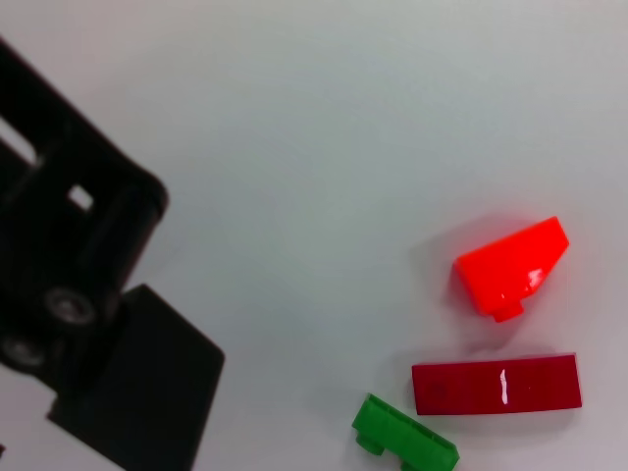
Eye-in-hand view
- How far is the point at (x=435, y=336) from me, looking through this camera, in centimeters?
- 19.3 centimeters
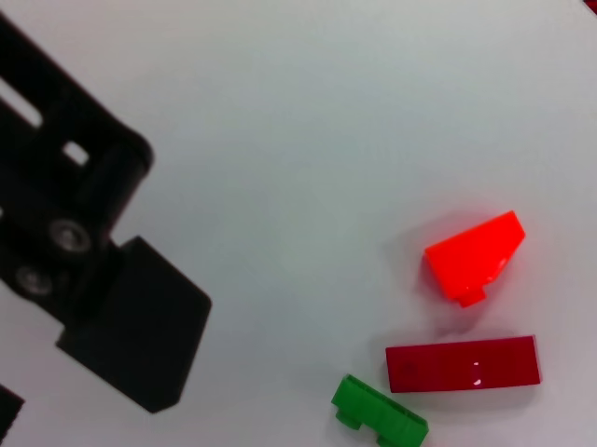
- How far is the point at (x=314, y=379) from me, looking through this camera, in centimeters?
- 20.5 centimeters
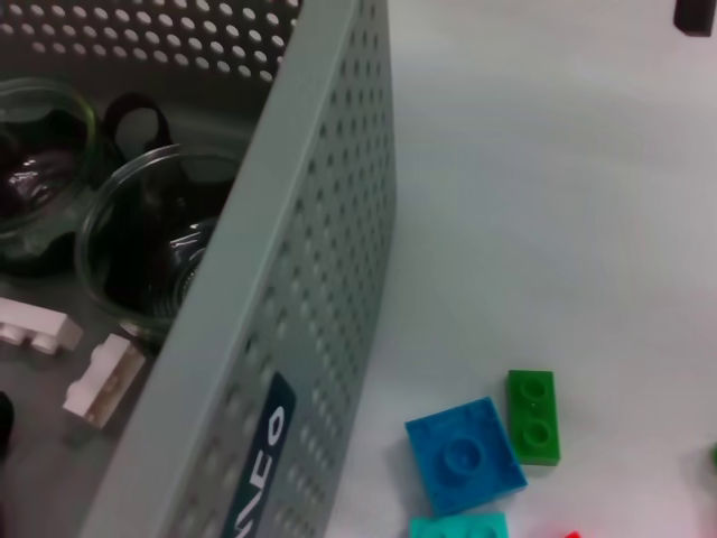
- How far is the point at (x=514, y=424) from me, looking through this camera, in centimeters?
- 23.4 centimeters
